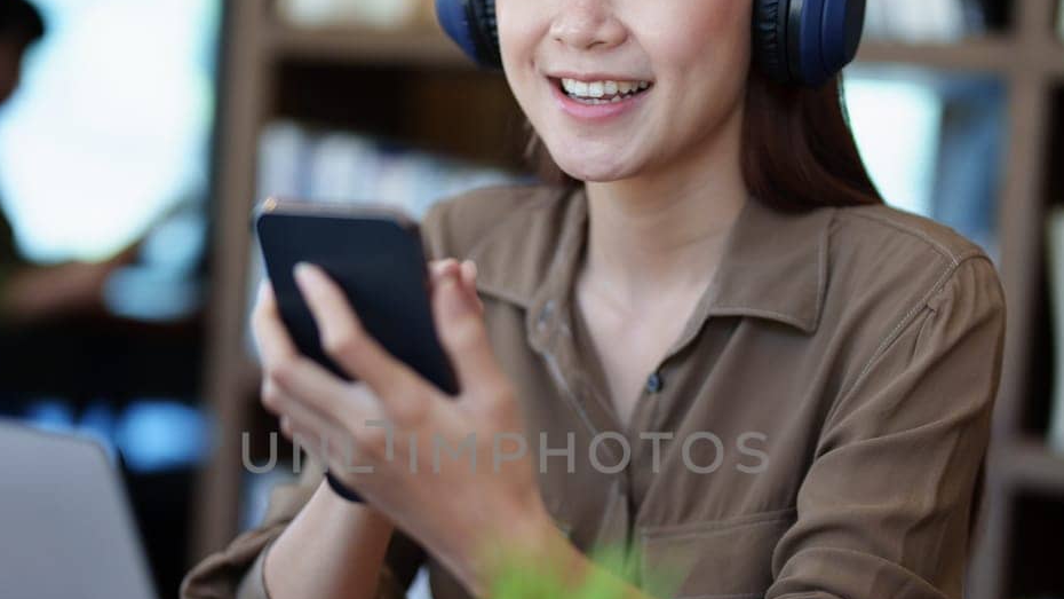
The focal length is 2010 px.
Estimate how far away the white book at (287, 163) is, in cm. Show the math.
Opposite edges: (287, 122), (280, 202)
True size ≈ 12.1 cm
Size in pixels = √((287 - 280)² + (202 - 122)²) = 80 px
Distance from the camera = focal length × true size / size in pixels = 2010 × 12.1 / 80 = 304.0 cm
